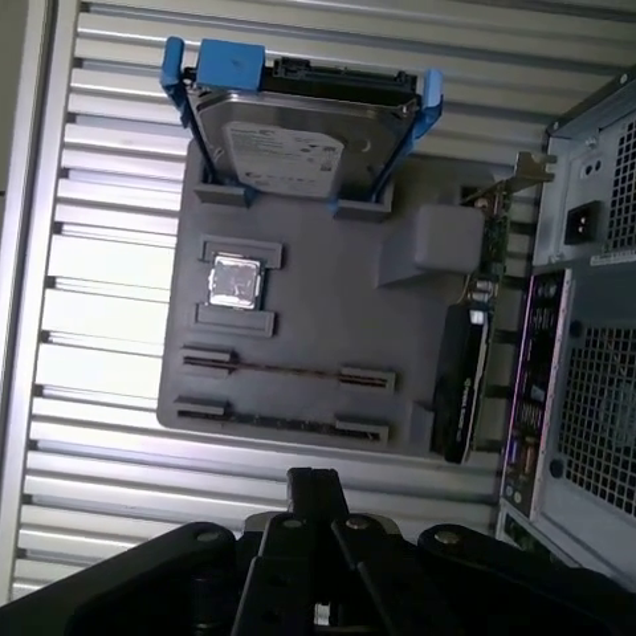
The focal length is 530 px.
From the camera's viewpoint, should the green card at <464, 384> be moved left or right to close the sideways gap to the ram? left
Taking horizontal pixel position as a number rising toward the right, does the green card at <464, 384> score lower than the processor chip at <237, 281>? no
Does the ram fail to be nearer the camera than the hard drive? yes
